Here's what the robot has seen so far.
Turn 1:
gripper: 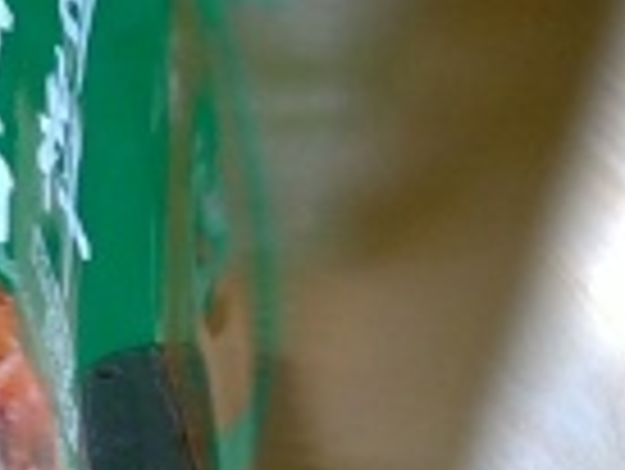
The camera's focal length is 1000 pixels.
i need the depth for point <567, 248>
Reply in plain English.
Roughly 11.1 inches.
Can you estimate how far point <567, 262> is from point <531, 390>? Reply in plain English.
roughly 1.6 inches
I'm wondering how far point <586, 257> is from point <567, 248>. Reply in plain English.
Looks like 0.2 inches.
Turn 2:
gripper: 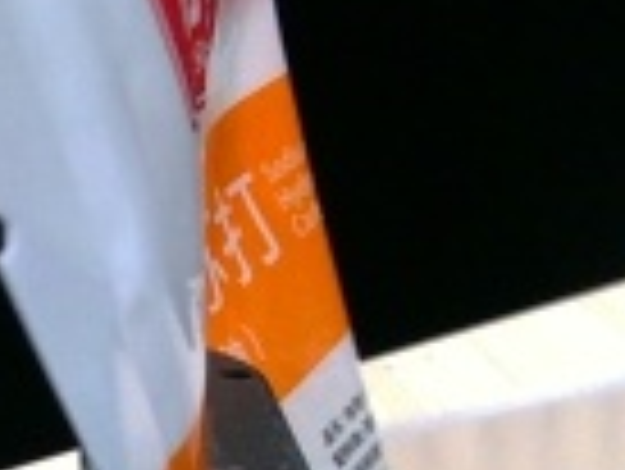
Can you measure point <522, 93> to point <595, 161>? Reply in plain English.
Around 3.7 inches, point to point.
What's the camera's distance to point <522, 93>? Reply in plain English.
Maybe 33.2 inches.
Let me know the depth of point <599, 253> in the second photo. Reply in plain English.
Depth: 36.7 inches.
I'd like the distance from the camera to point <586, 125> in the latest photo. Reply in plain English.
The camera is 34.4 inches from point <586, 125> in the latest photo.
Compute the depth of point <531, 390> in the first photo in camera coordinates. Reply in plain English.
That's 10.0 inches.
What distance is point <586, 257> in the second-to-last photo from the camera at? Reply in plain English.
The depth is 11.0 inches.
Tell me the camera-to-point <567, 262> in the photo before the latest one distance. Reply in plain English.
I'd say 11.0 inches.
